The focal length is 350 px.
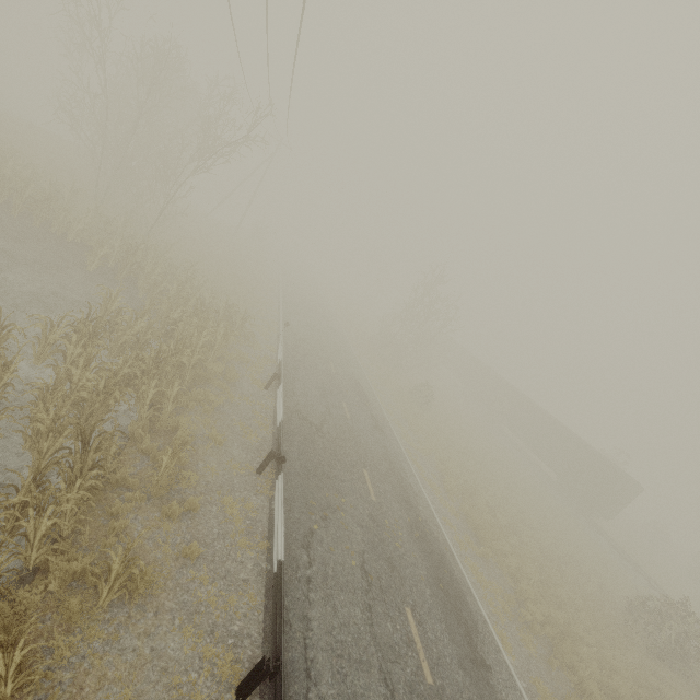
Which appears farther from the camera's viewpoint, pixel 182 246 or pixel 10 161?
pixel 182 246

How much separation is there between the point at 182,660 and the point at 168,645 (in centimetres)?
29

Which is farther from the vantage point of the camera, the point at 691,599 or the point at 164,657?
the point at 691,599

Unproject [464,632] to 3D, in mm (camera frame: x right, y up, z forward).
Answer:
(3054, -7554, 9352)

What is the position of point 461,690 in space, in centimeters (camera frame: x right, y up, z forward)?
(245, -751, 771)

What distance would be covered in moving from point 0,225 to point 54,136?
21781 mm

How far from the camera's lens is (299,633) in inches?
262

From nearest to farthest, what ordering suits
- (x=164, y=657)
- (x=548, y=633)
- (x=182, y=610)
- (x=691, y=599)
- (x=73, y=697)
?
(x=73, y=697) → (x=164, y=657) → (x=182, y=610) → (x=548, y=633) → (x=691, y=599)

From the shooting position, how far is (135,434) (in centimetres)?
823

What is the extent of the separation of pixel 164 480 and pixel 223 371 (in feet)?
22.5

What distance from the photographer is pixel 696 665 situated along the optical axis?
49.7ft

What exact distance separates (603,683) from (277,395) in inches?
581

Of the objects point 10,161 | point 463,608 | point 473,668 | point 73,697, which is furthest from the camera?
point 10,161

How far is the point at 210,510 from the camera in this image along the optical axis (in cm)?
798

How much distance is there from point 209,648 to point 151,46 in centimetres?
2625

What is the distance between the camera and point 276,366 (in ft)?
56.0

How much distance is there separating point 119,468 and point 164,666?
3934mm

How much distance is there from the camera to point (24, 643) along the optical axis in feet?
15.1

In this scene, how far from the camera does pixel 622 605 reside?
19.0 metres

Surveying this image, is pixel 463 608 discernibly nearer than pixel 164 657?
No

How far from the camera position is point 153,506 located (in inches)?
284
